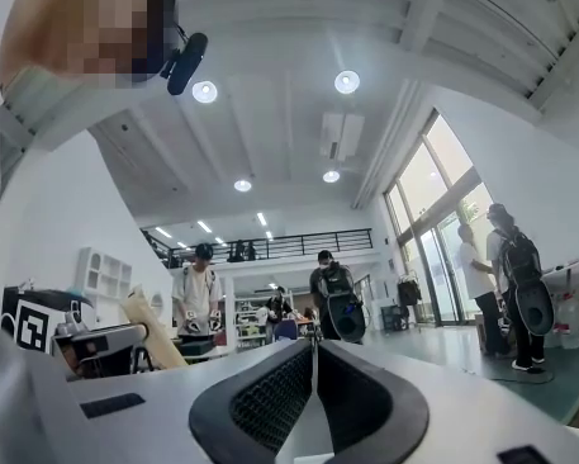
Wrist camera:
Q: Where along the depth axis is pixel x=388, y=95, counting from the camera in metres? Format: JSON
A: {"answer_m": 3.64}
Q: distance from camera to pixel x=421, y=264 in metres? Format: JSON
A: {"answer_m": 4.17}
Q: How far is pixel x=455, y=132 from where the picture was taken in metres? Format: JSON
A: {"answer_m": 2.40}
Q: Pixel x=346, y=178 or pixel x=390, y=288, farther from camera? Format: JSON
A: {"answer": "pixel x=346, y=178"}
Q: How far is pixel x=327, y=142 from where the picture was taken in metres? Format: JSON
A: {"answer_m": 4.90}
Q: If you measured straight from pixel x=455, y=132 to pixel x=365, y=135 with a ruler, what would you get in metres? Format: JSON
A: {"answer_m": 2.63}
Q: Need depth of pixel x=365, y=135 from the camera. Use metres. Format: JSON
A: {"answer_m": 4.75}
